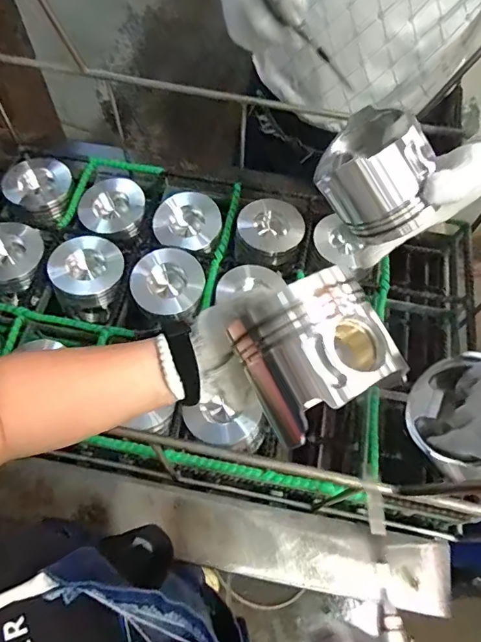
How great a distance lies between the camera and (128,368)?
1.273 feet

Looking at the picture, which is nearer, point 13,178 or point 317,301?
point 317,301

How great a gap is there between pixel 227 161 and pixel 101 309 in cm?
37.4

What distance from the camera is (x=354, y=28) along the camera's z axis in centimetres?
58.3

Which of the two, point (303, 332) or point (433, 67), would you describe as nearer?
point (303, 332)

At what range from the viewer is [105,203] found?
75.4 centimetres

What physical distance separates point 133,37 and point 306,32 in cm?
83.6

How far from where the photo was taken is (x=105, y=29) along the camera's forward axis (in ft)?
3.742

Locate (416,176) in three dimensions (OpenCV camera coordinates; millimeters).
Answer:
(170, -140, 436)

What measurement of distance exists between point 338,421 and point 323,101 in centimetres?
47.4

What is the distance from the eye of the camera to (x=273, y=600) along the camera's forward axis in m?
0.558

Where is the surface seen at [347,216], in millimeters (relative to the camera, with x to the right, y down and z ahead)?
(114, -111, 481)

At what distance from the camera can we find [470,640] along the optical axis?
44.61 inches

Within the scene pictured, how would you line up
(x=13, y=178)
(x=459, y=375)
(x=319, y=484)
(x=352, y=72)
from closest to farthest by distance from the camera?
(x=459, y=375), (x=319, y=484), (x=352, y=72), (x=13, y=178)

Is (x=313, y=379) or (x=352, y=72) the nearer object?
(x=313, y=379)

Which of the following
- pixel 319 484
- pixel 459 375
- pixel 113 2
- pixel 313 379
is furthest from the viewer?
pixel 113 2

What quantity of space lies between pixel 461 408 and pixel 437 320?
0.348 metres

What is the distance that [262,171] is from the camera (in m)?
0.851

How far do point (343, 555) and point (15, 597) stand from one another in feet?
1.531

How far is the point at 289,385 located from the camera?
31.3cm

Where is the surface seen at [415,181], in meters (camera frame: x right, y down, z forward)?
(0.170, -0.135, 0.437)

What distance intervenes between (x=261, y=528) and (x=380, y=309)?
1.174ft

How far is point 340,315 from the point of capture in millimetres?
312
